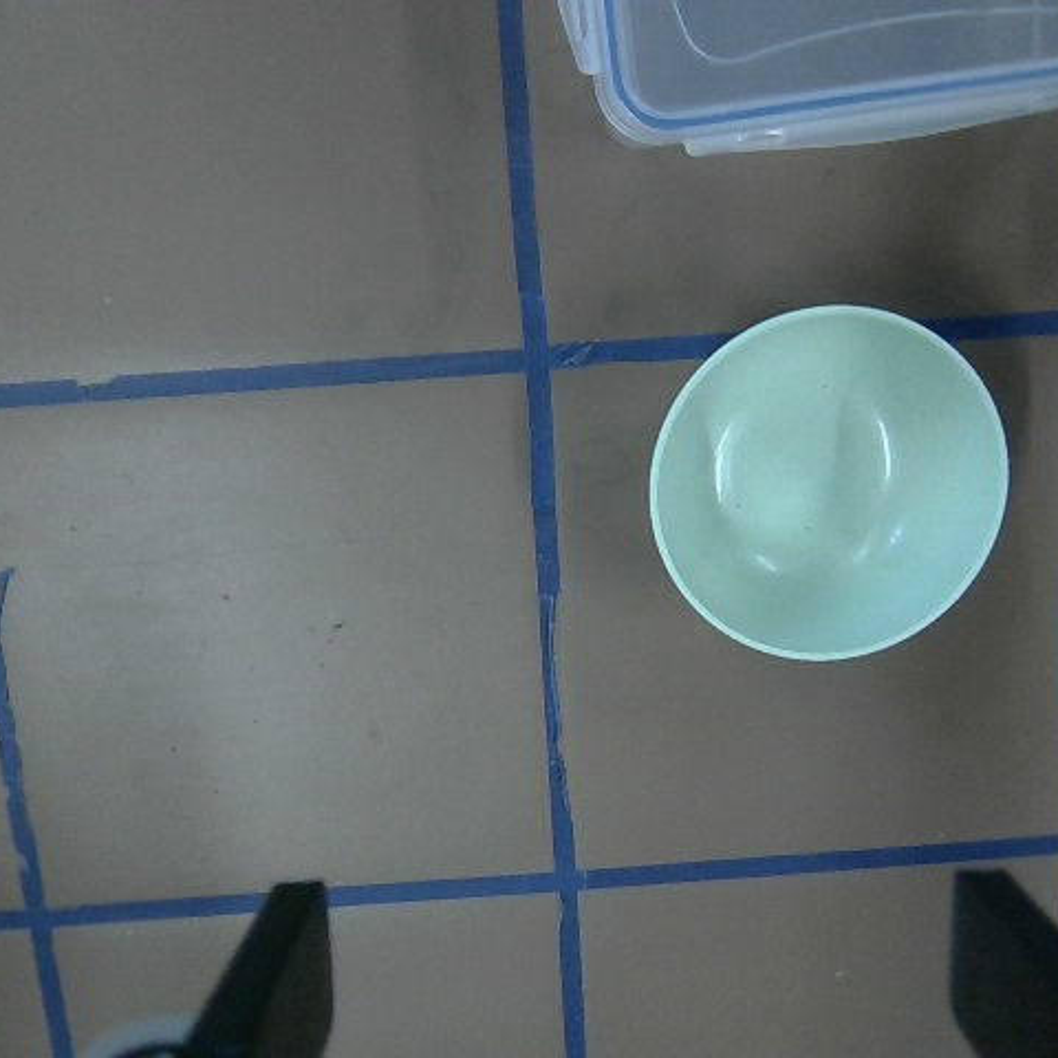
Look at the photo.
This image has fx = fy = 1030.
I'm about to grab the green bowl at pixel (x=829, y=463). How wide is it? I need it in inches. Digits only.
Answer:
5.3
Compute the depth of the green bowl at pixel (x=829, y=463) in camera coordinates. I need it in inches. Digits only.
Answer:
17.3
